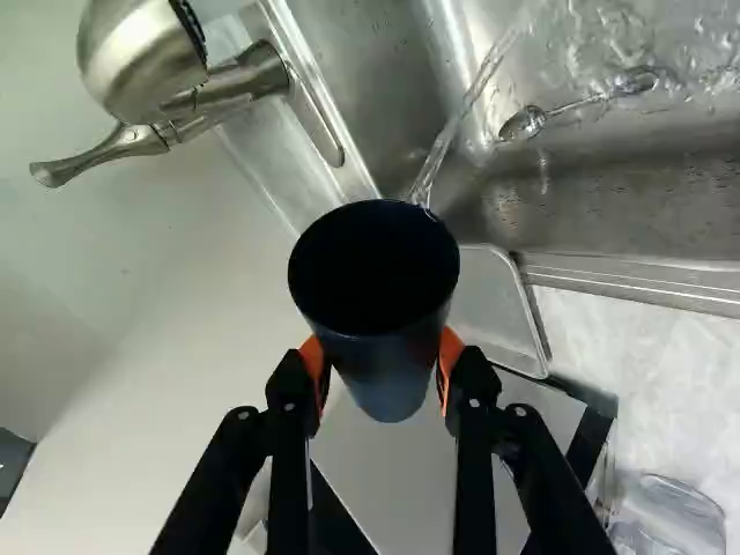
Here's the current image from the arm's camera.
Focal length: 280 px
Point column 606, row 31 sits 285 millimetres from the camera.
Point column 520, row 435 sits 112 millimetres from the camera.
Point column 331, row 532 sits 387 millimetres from the camera.
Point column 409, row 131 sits 401 millimetres from the camera.
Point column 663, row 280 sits 220 millimetres from the camera.
